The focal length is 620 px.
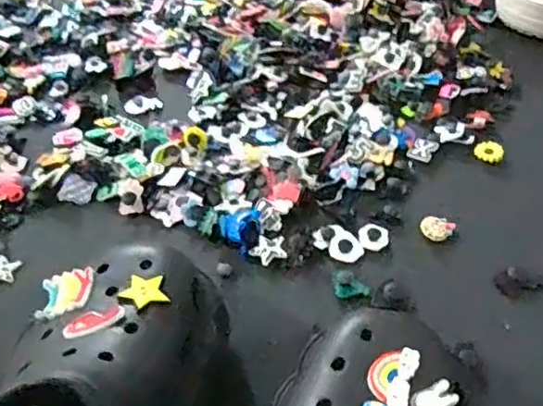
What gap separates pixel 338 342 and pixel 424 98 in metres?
0.343

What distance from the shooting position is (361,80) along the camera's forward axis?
0.617 metres

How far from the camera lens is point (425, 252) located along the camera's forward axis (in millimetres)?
467

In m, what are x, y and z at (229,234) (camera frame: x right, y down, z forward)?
(-0.031, 0.025, 0.479)

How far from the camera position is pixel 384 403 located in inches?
11.29

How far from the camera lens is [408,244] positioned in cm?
47.1

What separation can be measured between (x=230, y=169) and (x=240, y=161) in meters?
0.011

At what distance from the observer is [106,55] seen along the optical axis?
0.680m

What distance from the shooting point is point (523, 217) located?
0.486 metres

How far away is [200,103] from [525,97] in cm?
31.6

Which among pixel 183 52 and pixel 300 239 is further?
pixel 183 52

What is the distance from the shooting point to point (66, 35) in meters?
0.718

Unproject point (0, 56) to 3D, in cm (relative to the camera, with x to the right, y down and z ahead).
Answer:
(-27.4, -14.7, 68.4)

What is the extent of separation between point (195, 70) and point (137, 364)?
407 mm

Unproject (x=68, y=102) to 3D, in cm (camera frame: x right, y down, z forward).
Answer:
(-19.3, -9.5, 63.2)

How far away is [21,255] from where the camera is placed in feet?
1.634

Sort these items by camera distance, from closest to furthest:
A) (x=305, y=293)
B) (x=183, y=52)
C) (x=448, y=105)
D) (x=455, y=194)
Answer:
(x=305, y=293), (x=455, y=194), (x=448, y=105), (x=183, y=52)

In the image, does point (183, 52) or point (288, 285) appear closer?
point (288, 285)

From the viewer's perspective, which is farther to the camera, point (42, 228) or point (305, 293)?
point (42, 228)

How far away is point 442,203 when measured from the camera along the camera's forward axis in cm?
50.3

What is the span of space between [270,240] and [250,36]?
29.5 cm

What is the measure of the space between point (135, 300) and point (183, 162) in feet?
0.735

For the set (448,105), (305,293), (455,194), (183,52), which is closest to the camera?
(305,293)
